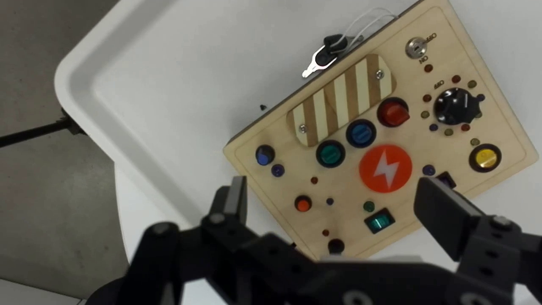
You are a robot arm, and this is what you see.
The z-distance from the camera to point column 430, row 205 is 15 cm.
Of point column 141, row 248 and point column 70, row 93, the camera is closer to point column 141, row 248.
The small round orange button @ column 303, row 206 has a depth from the camera of 25 cm.
Seen from the camera, point column 526, row 178 lies at a depth of 27 cm.
In terms of distance to the camera, between point column 278, row 234 and point column 320, row 42 the larger belongs to point column 278, row 234.
